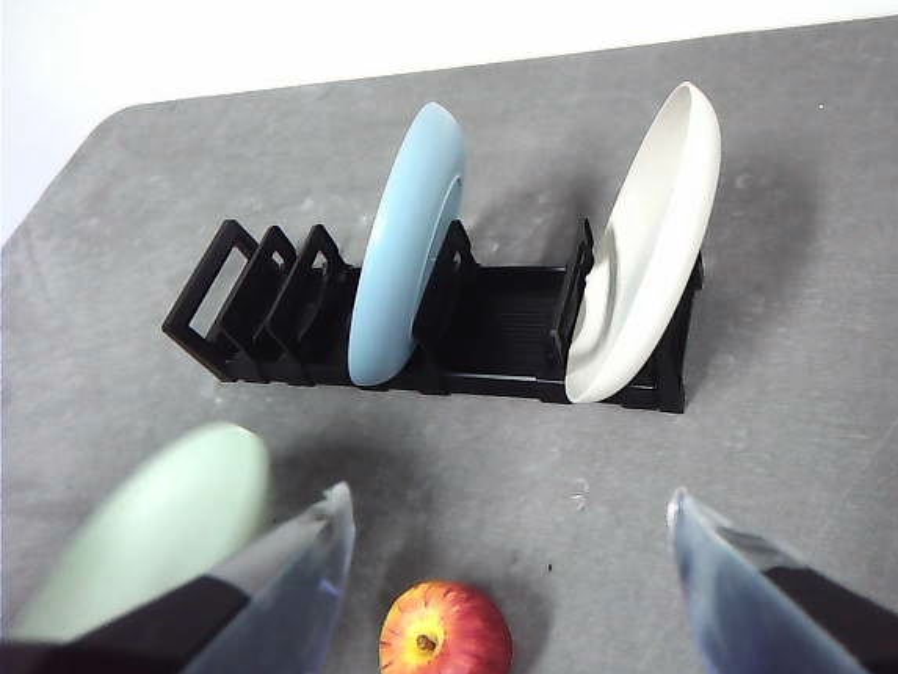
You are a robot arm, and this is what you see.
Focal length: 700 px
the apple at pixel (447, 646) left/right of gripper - left
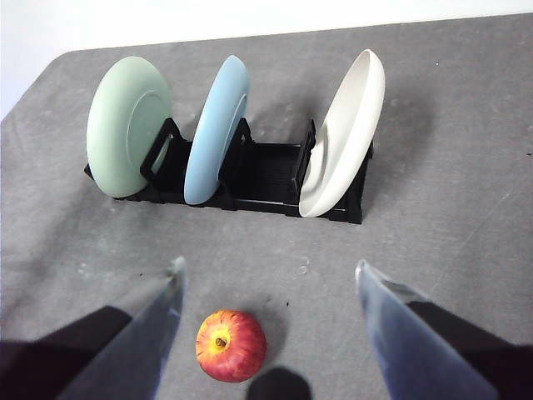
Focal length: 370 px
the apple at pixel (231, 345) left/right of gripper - left
